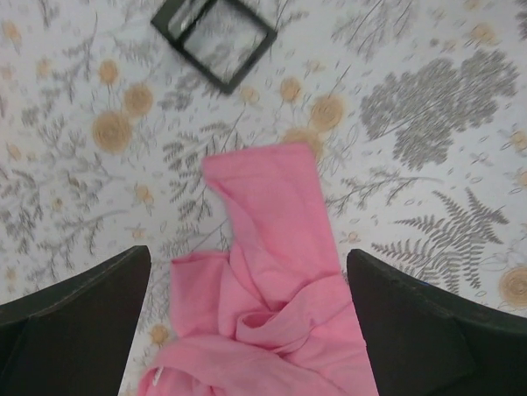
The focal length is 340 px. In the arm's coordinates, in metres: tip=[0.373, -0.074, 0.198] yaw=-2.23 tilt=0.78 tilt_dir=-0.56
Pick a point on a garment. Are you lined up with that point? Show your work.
Garment: pixel (270, 346)
Where the gripper would land if lowered vertically: (267, 215)
Gap right in the picture ≈ 0.006 m
Gap up in the picture ≈ -0.108 m
Picture right, in the arm's axes = (cos(yaw), sin(yaw)) = (cos(-2.23), sin(-2.23)) = (-0.612, -0.790)
Picture up, in the arm's axes = (-sin(yaw), cos(yaw)) = (0.790, -0.612)
Move = gap right · picture right + gap up · picture up = 0.006 · (-0.612, -0.790) + (-0.108) · (0.790, -0.612) = (-0.089, 0.061) m
New position = tip + move = (0.373, -0.074) + (-0.089, 0.061) = (0.284, -0.013) m
Distance to move = √((-0.089)² + 0.061²) = 0.108 m
Lined up (within 0.02 m)? 0.108 ≥ 0.02, so no
